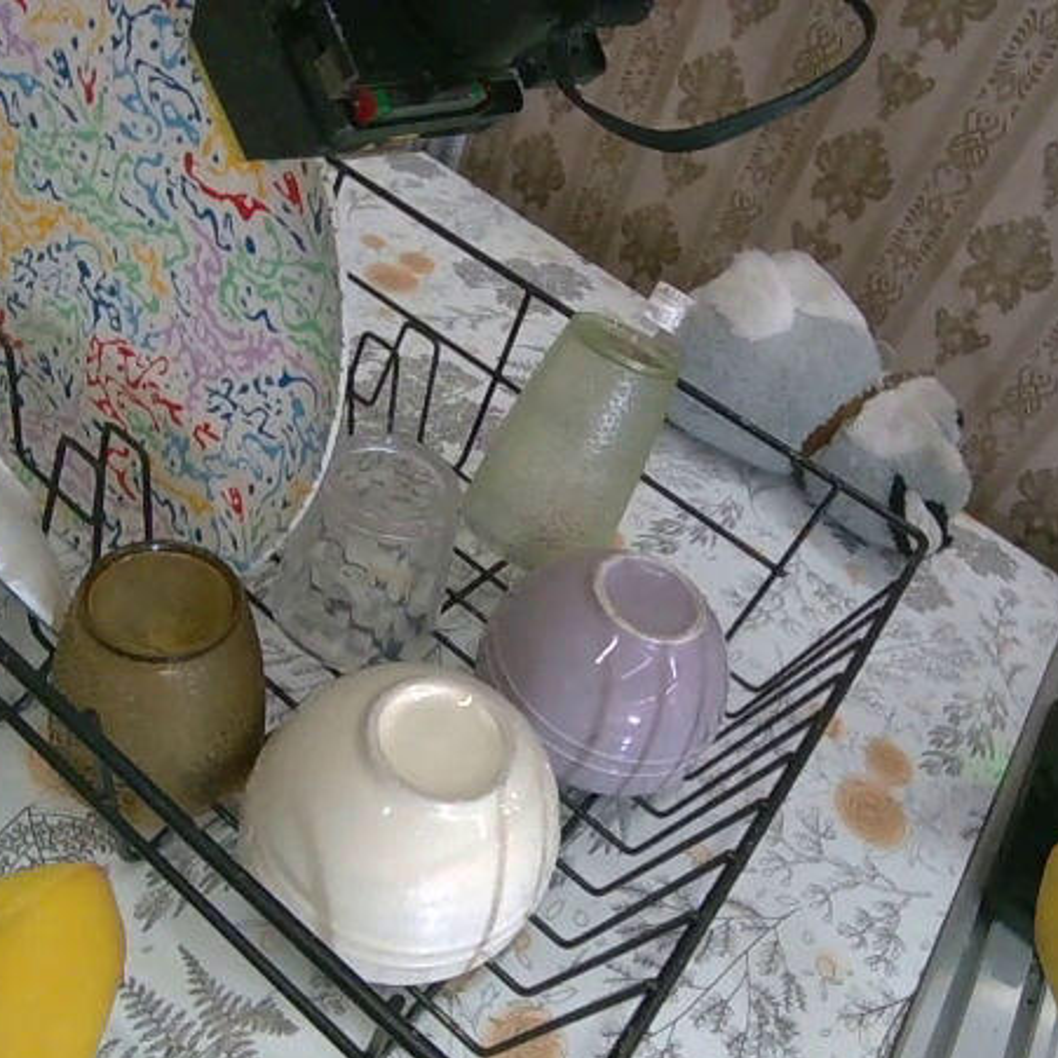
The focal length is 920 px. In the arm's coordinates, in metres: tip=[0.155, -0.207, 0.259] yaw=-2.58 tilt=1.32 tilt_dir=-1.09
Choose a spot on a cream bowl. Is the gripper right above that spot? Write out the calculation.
Cream bowl: pixel (397, 826)
Where the gripper would land: below the image
Error right in the image ≈ 0.000 m
Error up in the image ≈ 0.110 m
Image right, in the arm's axes = (cos(yaw), sin(yaw)) = (cos(-2.58), sin(-2.58)) = (-0.846, -0.533)
Image up, in the arm's axes = (-sin(yaw), cos(yaw)) = (0.533, -0.846)
Move = error right × image right + error up × image up = 0.000 × (-0.846, -0.533) + 0.110 × (0.533, -0.846) = (0.059, -0.093) m
Goal = tip + move = (0.155, -0.207) + (0.059, -0.093) = (0.214, -0.300) m
Length of the move = √(0.059² + (-0.093)²) = 0.110 m
Lined up (within 0.02 m)? 0.110 ≥ 0.02, so no
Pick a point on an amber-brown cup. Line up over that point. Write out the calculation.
Amber-brown cup: pixel (158, 646)
Where the gripper would land: below the image
Error right in the image ≈ -0.081 m
Error up in the image ≈ 0.141 m
Image right, in the arm's axes = (cos(yaw), sin(yaw)) = (cos(-2.58), sin(-2.58)) = (-0.846, -0.533)
Image up, in the arm's axes = (-sin(yaw), cos(yaw)) = (0.533, -0.846)
Move = error right × image right + error up × image up = -0.081 × (-0.846, -0.533) + 0.141 × (0.533, -0.846) = (0.144, -0.076) m
Goal = tip + move = (0.155, -0.207) + (0.144, -0.076) = (0.299, -0.283) m
Length of the move = √(0.144² + (-0.076)²) = 0.163 m
Lined up before moving (within 0.02 m)? 0.163 ≥ 0.02, so no
